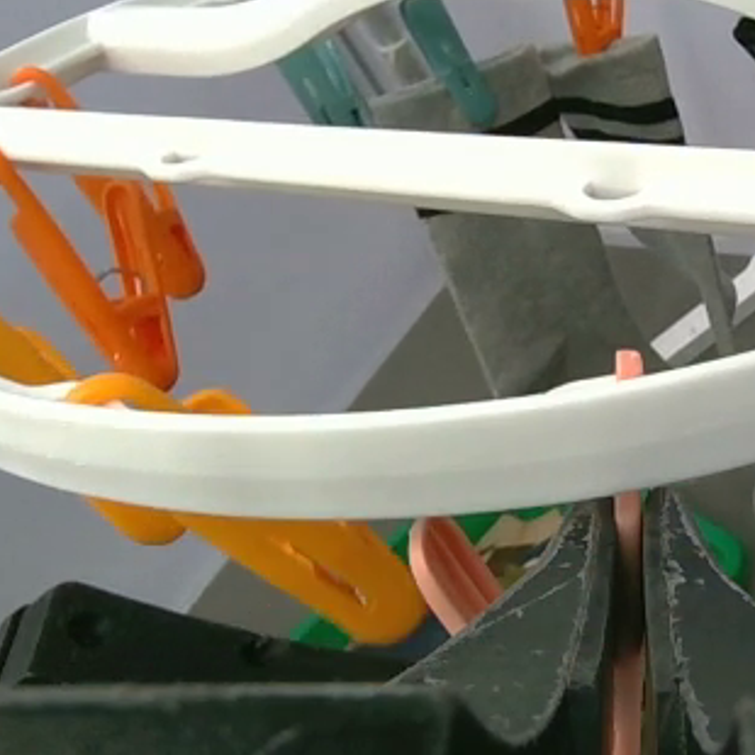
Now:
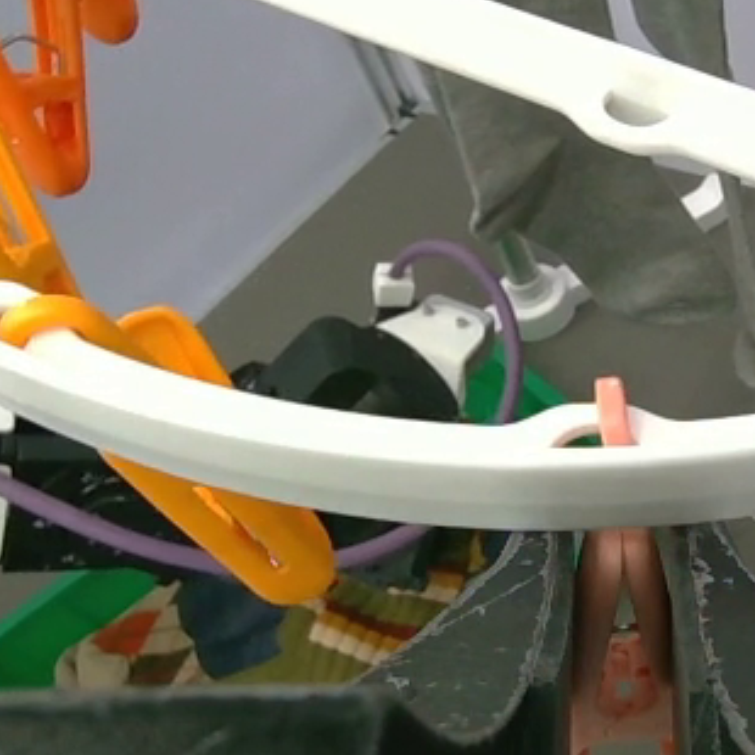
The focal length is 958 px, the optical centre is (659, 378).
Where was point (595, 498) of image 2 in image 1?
moved
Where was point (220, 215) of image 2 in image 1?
[293, 387]
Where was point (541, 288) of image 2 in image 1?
hidden
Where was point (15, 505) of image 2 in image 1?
hidden
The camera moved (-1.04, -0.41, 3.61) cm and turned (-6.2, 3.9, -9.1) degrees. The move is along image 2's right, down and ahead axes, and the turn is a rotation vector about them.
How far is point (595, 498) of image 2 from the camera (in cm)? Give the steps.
In image 1: it moved, so can't triangulate
Depth by eye: about 11.1 cm
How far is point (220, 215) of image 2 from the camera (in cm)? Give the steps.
In image 1: (293, 387)
Lens distortion: small
With the camera's turn undone = (293, 387) rotated by (6.2, -3.9, 9.1) degrees = (225, 216)
Disparity in x = 225 - 220 = 5 px, too small to triangulate
Depth by eye: about 90.4 cm
